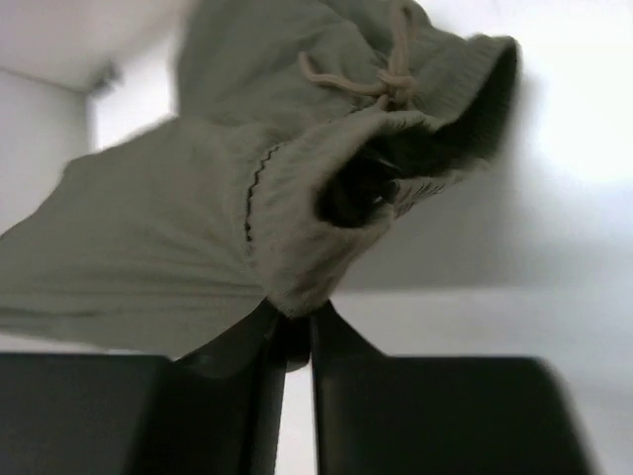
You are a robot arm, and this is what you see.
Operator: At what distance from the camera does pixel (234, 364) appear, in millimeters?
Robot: 71 millimeters
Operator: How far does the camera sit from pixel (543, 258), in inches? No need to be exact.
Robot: 13 inches
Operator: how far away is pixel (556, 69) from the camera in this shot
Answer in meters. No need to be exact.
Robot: 0.33 meters
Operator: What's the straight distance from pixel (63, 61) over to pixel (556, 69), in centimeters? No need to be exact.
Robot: 78 centimeters
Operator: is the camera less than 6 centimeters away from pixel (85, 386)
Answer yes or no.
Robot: Yes
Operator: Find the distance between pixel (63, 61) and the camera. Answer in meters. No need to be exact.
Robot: 0.70 meters
